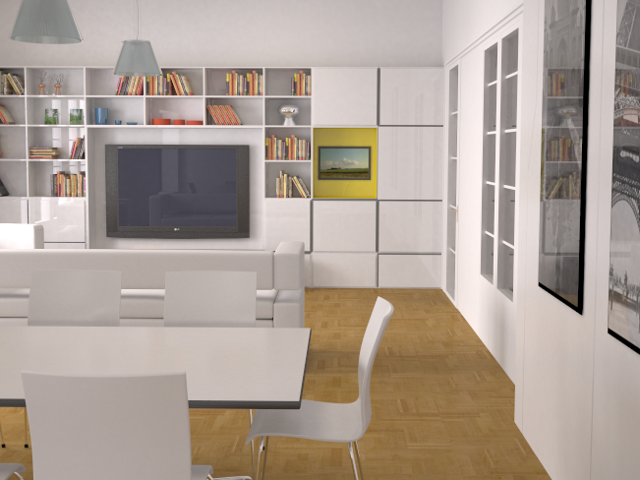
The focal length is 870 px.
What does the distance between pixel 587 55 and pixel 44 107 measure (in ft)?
25.7

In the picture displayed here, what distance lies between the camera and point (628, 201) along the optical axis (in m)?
3.01

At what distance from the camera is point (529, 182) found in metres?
4.66

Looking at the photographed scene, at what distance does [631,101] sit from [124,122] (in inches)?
309

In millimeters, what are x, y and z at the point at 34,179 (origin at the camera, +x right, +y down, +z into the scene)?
(-3291, -699, 10061)

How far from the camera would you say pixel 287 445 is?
4.65 m

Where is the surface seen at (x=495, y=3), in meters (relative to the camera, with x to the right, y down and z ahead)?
(1.33, -1.79, 6.55)

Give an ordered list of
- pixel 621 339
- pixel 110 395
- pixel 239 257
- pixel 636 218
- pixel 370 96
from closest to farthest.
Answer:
pixel 110 395 → pixel 636 218 → pixel 621 339 → pixel 239 257 → pixel 370 96

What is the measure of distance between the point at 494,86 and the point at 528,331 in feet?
9.06

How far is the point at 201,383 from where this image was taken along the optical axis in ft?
10.3

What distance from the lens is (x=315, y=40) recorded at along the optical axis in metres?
9.99

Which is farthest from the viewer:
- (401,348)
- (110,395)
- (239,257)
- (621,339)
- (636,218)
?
(401,348)

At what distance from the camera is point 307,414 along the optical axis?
360cm

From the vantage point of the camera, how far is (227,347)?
12.2 feet

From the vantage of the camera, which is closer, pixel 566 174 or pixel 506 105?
pixel 566 174

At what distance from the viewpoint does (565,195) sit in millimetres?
3852

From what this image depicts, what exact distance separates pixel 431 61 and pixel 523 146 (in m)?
5.40

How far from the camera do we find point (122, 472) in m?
2.58

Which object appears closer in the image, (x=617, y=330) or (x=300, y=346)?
(x=617, y=330)

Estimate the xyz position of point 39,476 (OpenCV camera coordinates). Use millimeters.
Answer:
(-834, 704, 2618)

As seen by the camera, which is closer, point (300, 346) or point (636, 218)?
point (636, 218)

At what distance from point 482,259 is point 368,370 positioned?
4135 mm

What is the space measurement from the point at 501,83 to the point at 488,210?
1203 millimetres
